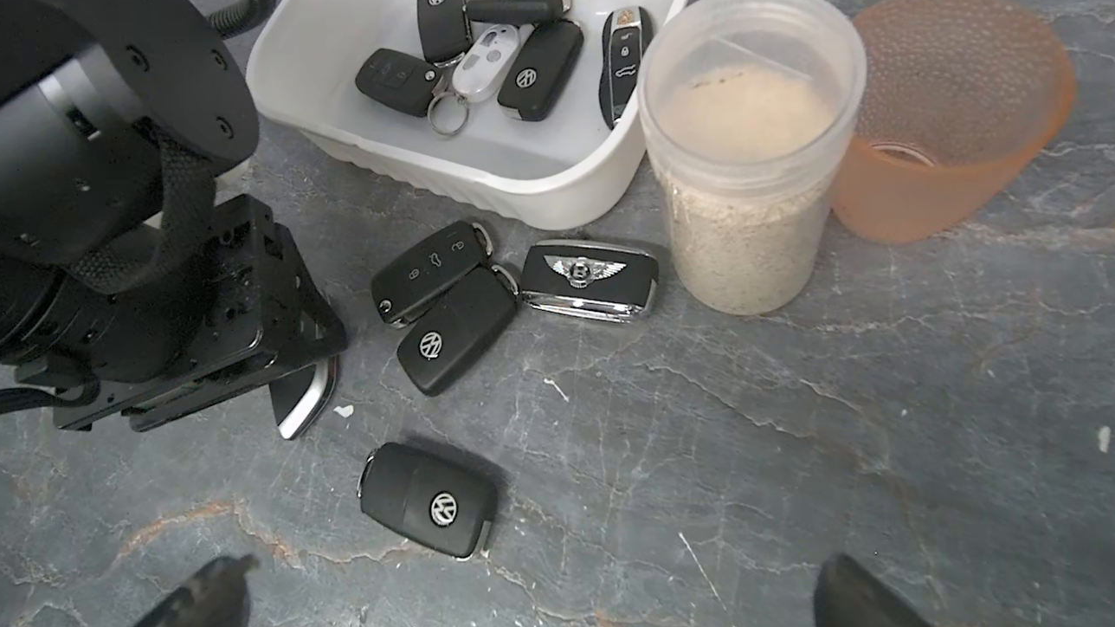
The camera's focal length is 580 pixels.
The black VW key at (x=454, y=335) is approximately 34 mm in width.
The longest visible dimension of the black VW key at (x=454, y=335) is 67 mm.
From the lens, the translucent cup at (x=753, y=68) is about 175 mm away.
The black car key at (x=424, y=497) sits 260 mm from the camera.
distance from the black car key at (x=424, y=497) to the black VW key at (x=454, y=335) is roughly 70 mm
